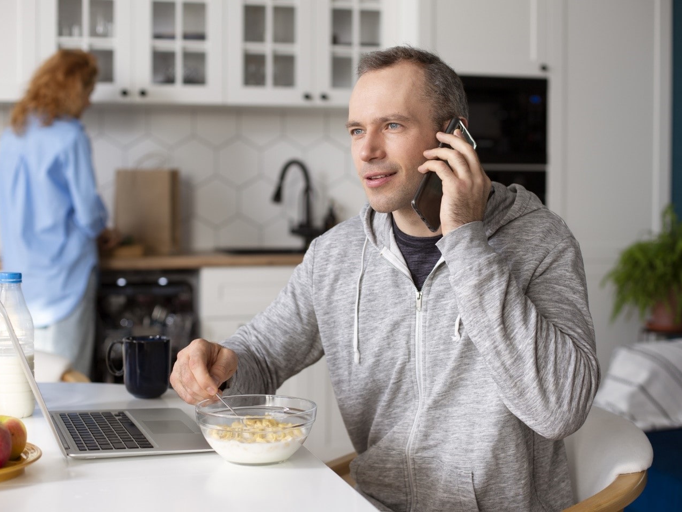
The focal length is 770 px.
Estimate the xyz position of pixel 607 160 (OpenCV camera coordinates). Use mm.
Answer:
(1228, -443, 3572)

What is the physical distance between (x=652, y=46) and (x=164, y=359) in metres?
3.09

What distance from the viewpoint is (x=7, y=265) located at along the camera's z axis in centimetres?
296

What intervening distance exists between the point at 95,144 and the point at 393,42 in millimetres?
1464

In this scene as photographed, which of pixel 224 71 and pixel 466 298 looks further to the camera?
pixel 224 71

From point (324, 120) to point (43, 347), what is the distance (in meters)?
1.70

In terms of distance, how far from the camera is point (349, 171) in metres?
3.86

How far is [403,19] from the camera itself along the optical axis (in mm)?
3453

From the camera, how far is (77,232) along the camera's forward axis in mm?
2974

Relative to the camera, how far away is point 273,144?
12.4 feet

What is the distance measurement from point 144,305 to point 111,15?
1.27 m

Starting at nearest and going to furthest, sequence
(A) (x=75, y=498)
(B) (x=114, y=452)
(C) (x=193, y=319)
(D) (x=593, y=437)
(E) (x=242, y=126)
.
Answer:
1. (A) (x=75, y=498)
2. (B) (x=114, y=452)
3. (D) (x=593, y=437)
4. (C) (x=193, y=319)
5. (E) (x=242, y=126)

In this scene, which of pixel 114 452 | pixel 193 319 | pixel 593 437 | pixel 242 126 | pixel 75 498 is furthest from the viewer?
pixel 242 126

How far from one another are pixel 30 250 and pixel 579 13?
102 inches

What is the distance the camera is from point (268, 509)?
0.87 m

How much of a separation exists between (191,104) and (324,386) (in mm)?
1357

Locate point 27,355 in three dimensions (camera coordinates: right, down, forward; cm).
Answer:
(-50, 16, 123)

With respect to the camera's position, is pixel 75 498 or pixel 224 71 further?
pixel 224 71

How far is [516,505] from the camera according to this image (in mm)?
1344

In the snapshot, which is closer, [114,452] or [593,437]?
[114,452]

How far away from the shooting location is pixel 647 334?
351 cm

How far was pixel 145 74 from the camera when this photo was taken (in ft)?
10.9

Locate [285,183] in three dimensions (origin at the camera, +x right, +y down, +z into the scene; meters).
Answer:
(-0.28, -0.36, 3.80)
